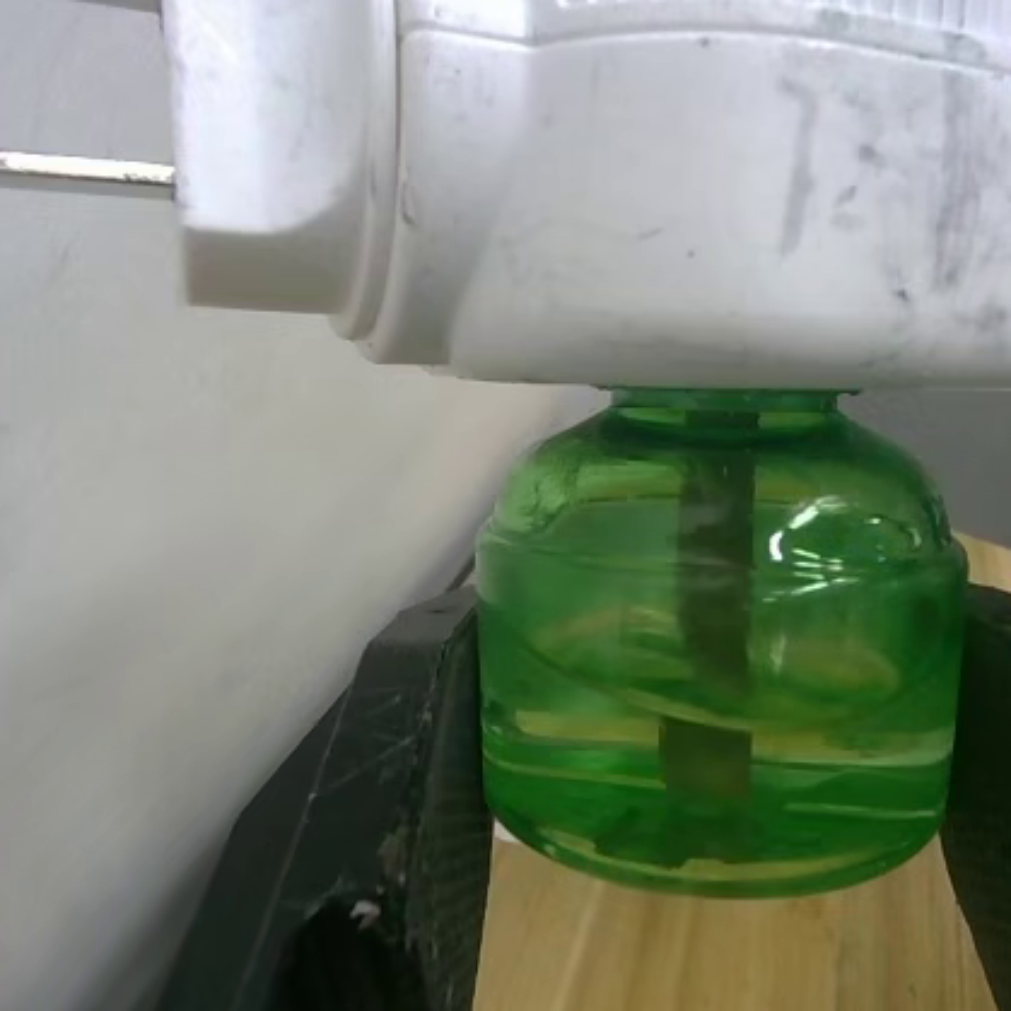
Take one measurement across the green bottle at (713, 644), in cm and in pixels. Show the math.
Real size ≈ 3.8 cm
Edges: (481, 644), (959, 644)
Size in the image = 959 − 481 = 478 px
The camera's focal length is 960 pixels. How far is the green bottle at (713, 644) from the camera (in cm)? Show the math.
Depth = focal length × real size / size in the image = 960 × 3.8 / 478 = 7.6 cm
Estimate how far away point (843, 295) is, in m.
0.059
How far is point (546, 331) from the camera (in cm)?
6.1
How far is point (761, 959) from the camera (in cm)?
28.5
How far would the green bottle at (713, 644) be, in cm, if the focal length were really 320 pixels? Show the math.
Depth = focal length × real size / size in the image = 320 × 3.8 / 478 = 2.5 cm
